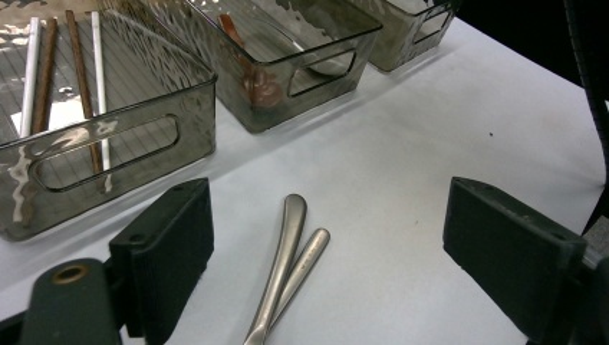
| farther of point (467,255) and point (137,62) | Point (137,62). |
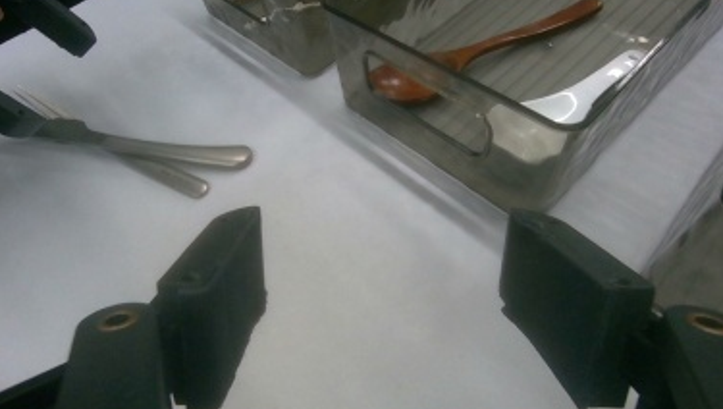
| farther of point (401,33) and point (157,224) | Point (401,33). |
